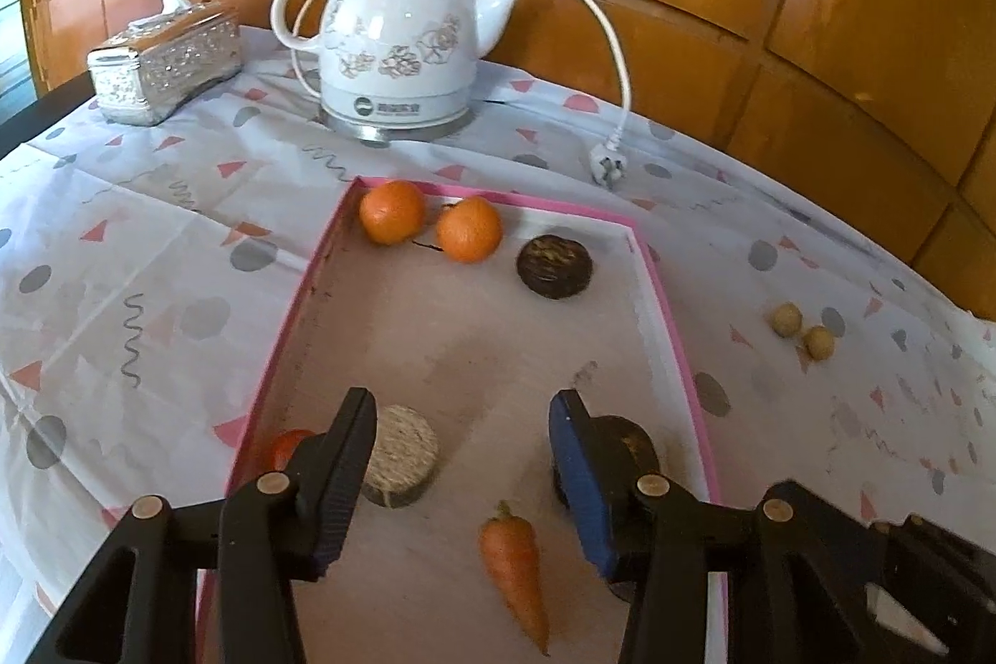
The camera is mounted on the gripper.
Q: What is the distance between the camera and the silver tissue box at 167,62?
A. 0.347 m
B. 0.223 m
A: A
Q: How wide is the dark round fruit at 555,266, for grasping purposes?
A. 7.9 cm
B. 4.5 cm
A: B
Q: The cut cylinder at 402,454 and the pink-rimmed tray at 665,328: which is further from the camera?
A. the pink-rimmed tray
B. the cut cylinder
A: A
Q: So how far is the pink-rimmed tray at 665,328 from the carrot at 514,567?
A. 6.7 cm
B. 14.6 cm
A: B
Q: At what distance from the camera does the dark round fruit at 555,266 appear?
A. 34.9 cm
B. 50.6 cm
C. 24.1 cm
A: C
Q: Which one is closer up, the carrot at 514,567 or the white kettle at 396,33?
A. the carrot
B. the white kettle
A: A
